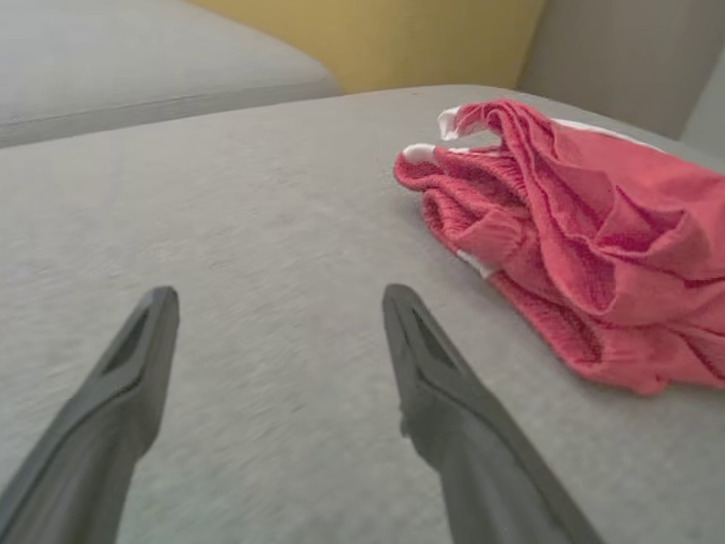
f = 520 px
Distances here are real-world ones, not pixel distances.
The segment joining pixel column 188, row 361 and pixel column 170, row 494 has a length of 44 millimetres.
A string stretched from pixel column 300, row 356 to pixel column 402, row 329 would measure 80 millimetres.
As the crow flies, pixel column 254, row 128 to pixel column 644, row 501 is 288 millimetres.
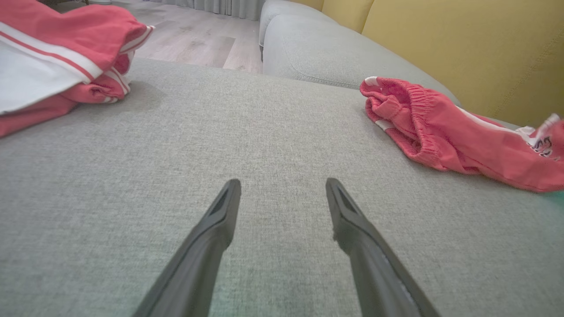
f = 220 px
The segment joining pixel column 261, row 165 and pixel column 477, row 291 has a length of 162 millimetres.
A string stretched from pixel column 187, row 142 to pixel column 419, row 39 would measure 1107 millimetres.
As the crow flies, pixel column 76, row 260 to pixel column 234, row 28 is 2790 millimetres.
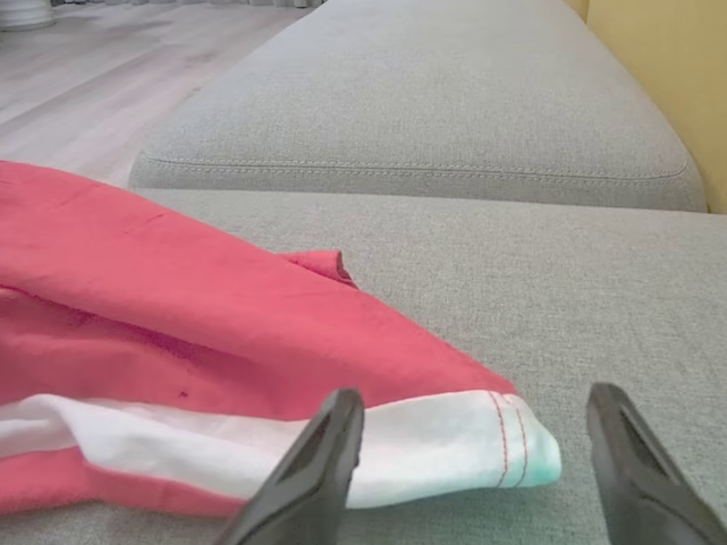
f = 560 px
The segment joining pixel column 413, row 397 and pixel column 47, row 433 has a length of 108 millimetres.
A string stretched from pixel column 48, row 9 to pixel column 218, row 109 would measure 3061 millimetres.
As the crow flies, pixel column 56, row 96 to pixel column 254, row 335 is 2153 millimetres.
